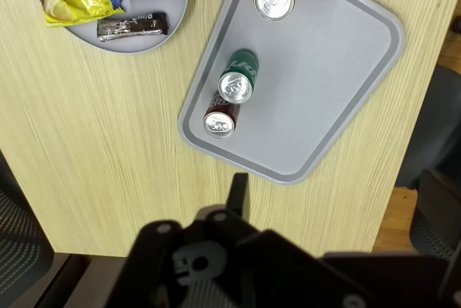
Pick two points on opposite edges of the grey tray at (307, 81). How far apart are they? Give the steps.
Physical size ≈ 30.4 cm
Edge pixels: (208, 43), (361, 106)
Size in the image = √((361 − 208)² + (106 − 43)²) = 165 px
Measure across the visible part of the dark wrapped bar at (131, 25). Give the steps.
Physical size ≈ 12.7 cm
Edge pixels: (96, 30), (167, 22)
Size in the image = √((167 − 96)² + (30 − 22)²) = 71 px
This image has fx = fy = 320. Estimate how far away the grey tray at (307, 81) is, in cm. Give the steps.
Depth = focal length × physical size / size in the image = 320 × 30.4 / 165 = 59.0 cm
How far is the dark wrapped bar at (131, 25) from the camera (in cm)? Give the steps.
Depth = focal length × physical size / size in the image = 320 × 12.7 / 71 = 57.2 cm
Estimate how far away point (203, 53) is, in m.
0.585
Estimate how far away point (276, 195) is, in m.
0.761
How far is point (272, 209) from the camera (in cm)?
78.5
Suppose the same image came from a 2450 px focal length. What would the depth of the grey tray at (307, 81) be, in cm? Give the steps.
Depth = focal length × physical size / size in the image = 2450 × 30.4 / 165 = 451.4 cm
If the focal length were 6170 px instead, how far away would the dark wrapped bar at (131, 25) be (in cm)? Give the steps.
Depth = focal length × physical size / size in the image = 6170 × 12.7 / 71 = 1103.6 cm
